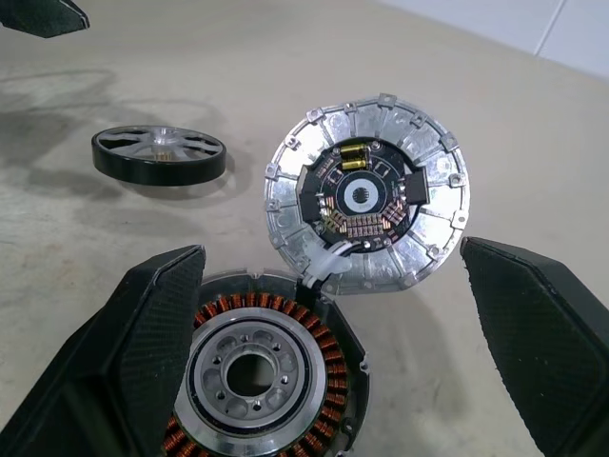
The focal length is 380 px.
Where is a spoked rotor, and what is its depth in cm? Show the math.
Pixel: (160, 152)
Opposite edges: (92, 155), (225, 155)
Span in pixels = 225 - 92 = 133 px
Real span: about 8.3 cm
Distance from the camera = focal length * real span / span in pixels = 380 * 8.3 / 133 = 23.7 cm
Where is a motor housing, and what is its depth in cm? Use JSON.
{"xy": [267, 382], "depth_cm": 14.5}
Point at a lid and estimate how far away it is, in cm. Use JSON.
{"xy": [366, 205], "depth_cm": 14.0}
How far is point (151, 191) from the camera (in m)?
0.248
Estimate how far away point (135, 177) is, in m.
0.224
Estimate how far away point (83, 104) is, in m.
0.328
